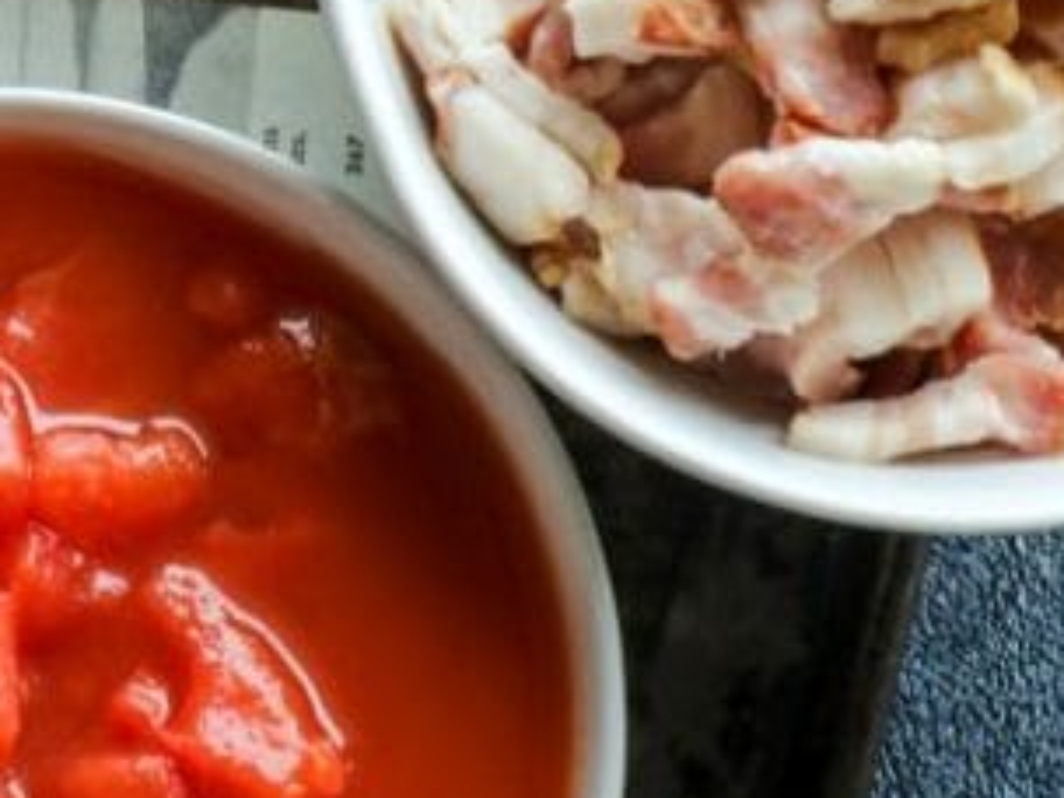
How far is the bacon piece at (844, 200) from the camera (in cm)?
63.5
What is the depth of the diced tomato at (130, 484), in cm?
67.8
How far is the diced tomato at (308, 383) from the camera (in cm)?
68.2
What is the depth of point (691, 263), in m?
0.644
